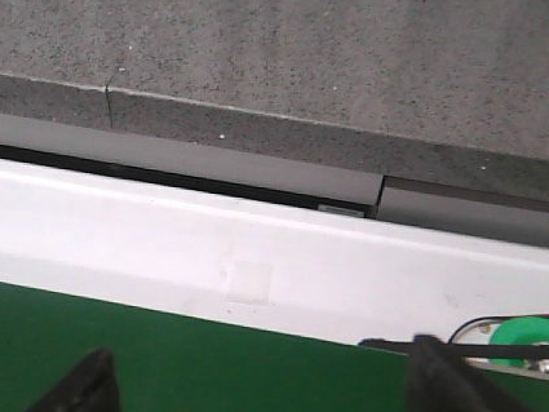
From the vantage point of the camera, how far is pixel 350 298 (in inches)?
17.88

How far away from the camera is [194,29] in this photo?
52.8 centimetres

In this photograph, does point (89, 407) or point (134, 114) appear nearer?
point (89, 407)

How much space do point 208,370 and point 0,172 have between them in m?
0.29

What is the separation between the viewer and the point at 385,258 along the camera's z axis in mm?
485

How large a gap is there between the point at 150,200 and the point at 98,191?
1.70 inches

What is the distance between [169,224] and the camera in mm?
494

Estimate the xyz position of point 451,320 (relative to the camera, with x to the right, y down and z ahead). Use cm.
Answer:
(12.4, 8.1, 44.6)

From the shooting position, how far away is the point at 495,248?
1.646 feet

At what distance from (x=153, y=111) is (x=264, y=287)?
0.15 metres

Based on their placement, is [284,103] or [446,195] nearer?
[284,103]

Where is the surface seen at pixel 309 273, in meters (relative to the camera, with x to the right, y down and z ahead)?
(0.026, 0.050, 0.469)

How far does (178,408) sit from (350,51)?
12.78 inches

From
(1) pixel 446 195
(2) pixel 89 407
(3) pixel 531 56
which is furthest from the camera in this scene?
(3) pixel 531 56

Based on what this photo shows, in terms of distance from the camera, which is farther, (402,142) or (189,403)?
(402,142)

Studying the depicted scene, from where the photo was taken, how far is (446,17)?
57.1 cm

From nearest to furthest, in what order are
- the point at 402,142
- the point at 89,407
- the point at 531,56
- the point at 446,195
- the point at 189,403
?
1. the point at 89,407
2. the point at 189,403
3. the point at 402,142
4. the point at 446,195
5. the point at 531,56

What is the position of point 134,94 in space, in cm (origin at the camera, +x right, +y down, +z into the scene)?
(-10.1, -8.1, 46.1)

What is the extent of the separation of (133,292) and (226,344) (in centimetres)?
12.1

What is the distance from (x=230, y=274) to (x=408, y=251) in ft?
0.46

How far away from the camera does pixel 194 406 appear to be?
322 mm

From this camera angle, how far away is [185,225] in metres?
0.49

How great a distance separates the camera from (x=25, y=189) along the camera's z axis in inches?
20.06
